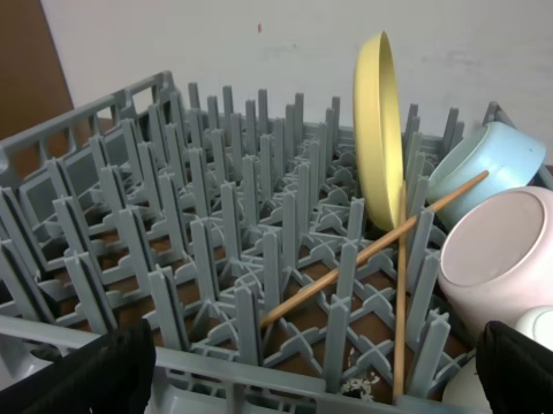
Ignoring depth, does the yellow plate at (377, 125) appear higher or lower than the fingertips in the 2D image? Higher.
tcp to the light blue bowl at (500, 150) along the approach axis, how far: 0.233 m.
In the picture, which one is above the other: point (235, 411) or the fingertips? The fingertips.
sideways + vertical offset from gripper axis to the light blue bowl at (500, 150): 0.155 m right / 0.022 m down.
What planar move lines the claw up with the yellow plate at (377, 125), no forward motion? 0.042 m right / 0.008 m up.
